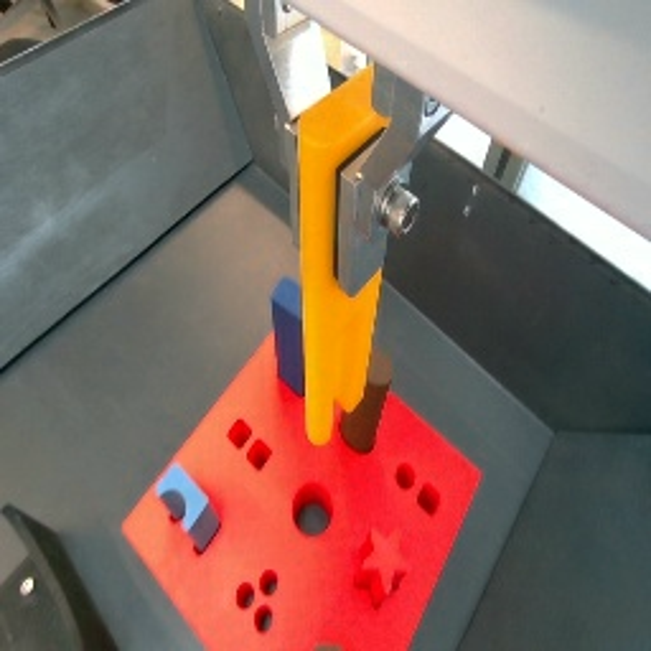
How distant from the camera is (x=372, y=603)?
0.314 meters

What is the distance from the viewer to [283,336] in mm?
346

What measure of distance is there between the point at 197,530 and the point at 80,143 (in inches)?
15.45

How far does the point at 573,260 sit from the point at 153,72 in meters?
0.524

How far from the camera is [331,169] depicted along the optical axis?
12.5 cm

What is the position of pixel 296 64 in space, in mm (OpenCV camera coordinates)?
(-7, -62, 125)

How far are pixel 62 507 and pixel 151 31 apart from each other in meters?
0.445

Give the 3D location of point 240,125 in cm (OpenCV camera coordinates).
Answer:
(-11.6, -22.4, 59.2)

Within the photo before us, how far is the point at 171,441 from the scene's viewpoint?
42.4cm

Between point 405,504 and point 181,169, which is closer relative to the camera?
point 405,504

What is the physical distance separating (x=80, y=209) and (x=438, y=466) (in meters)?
0.471

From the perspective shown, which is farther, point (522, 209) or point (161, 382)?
point (161, 382)

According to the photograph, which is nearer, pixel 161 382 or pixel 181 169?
pixel 161 382

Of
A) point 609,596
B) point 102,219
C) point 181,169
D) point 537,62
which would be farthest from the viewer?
point 181,169

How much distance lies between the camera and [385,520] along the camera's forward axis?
347mm

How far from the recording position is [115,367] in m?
0.459

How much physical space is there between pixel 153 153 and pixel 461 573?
0.524 meters

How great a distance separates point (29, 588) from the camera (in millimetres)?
351

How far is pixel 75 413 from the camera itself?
17.10 inches

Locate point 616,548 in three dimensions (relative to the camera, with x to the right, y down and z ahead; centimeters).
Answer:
(24.4, 13.6, 32.1)

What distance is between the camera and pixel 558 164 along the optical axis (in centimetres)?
6.6

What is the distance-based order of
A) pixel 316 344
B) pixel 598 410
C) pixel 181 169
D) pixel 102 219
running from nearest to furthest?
pixel 316 344
pixel 598 410
pixel 102 219
pixel 181 169

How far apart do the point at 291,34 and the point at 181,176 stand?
47.6 centimetres
